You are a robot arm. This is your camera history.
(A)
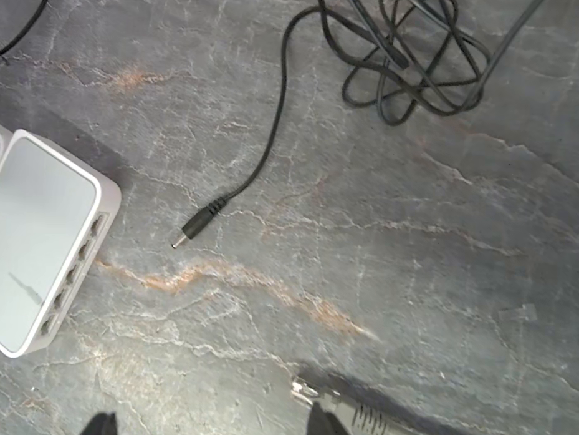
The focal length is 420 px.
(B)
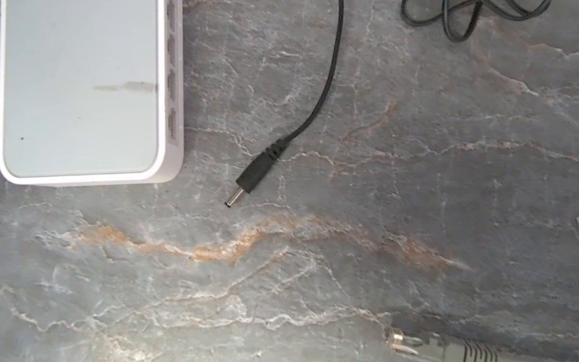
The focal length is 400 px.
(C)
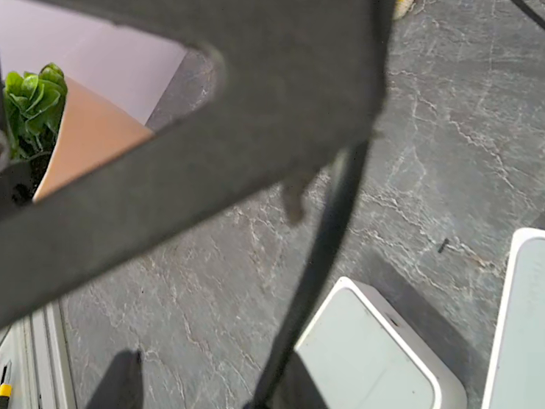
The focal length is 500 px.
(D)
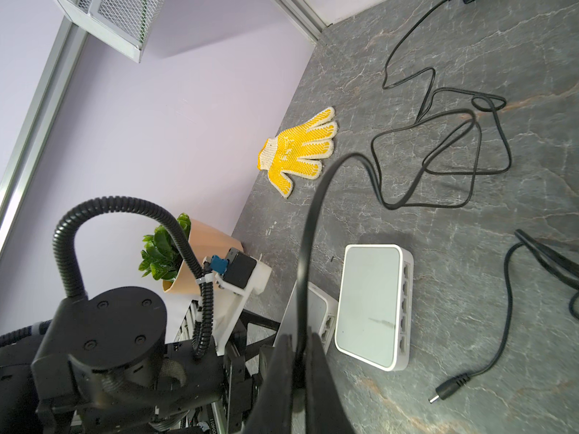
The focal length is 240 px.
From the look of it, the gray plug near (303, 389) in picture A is 20.6 cm from the camera.
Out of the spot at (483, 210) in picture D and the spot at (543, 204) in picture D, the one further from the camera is the spot at (483, 210) in picture D.
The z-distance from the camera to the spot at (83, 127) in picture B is 16.8 cm.
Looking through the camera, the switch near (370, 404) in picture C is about 25.4 cm away.
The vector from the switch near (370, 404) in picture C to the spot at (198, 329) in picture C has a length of 15.7 cm.
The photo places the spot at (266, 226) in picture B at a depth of 18.1 cm.
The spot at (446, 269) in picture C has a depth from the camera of 26.3 cm.
